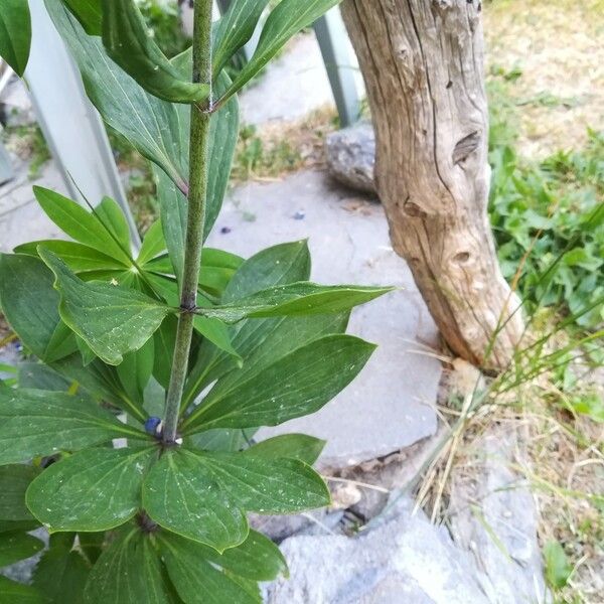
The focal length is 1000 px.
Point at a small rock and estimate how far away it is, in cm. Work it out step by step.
Pixel: (353, 157)
Edges: (348, 128), (359, 190)
Apparent size = sqrt((359 - 348)**2 + (190 - 128)**2) = 63 px
Physical size ~ 10.8 cm
Depth = focal length * physical size / apparent size = 1000 * 10.8 / 63 = 171.4 cm
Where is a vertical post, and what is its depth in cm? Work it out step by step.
Pixel: (338, 65)
Edges: (327, 12), (351, 124)
Apparent size = sqrt((351 - 327)**2 + (124 - 12)**2) = 115 px
Physical size ~ 19.7 cm
Depth = focal length * physical size / apparent size = 1000 * 19.7 / 115 = 171.3 cm
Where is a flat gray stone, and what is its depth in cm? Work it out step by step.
Pixel: (382, 322)
Edges: (291, 177), (408, 445)
Apparent size = sqrt((408 - 291)**2 + (445 - 177)**2) = 292 px
Physical size ~ 42.9 cm
Depth = focal length * physical size / apparent size = 1000 * 42.9 / 292 = 146.9 cm
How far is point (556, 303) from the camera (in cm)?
144.3
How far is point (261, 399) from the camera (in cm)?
93.0
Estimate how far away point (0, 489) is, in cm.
94.6
